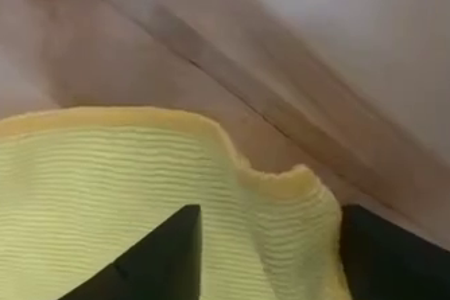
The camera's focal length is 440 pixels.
* **the yellow towel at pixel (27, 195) from gripper fingertips:** 3.0 inches
